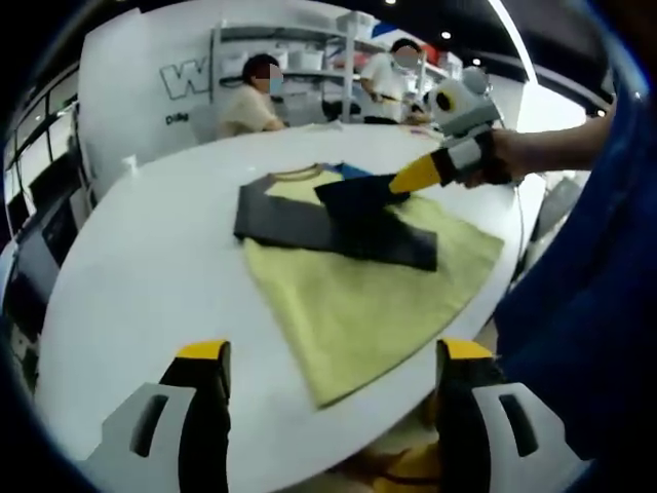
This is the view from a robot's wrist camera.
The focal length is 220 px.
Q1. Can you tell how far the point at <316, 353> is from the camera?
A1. 17.1 cm

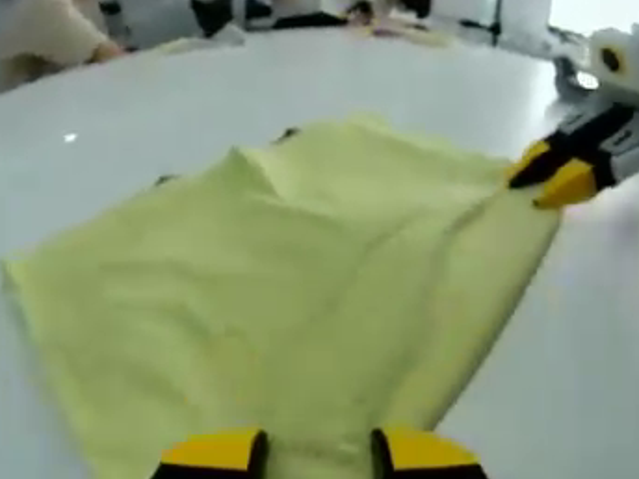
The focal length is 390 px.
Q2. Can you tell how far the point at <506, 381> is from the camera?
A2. 14.7 cm

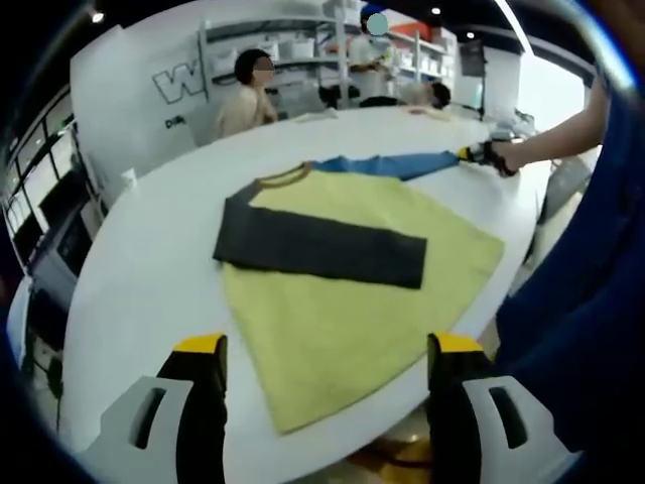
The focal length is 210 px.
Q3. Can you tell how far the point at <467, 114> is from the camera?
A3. 145.8 cm

